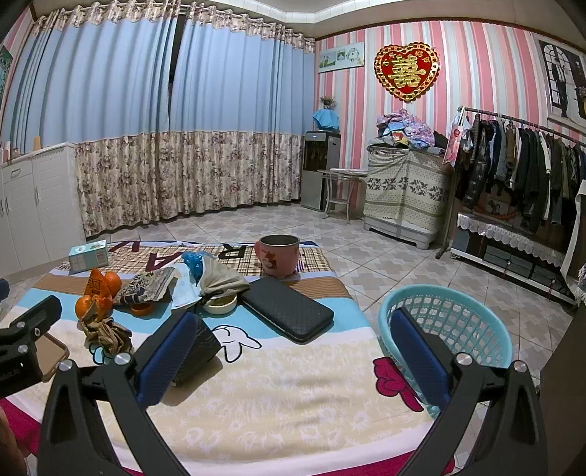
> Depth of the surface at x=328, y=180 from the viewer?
2.8 m
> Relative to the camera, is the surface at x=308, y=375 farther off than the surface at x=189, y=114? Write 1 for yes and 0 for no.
0
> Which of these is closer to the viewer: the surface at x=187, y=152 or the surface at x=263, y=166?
The surface at x=187, y=152
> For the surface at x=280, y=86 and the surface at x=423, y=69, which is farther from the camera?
The surface at x=280, y=86
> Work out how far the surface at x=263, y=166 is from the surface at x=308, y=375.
2.9 m
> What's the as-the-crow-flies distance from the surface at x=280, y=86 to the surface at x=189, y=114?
1.3 m
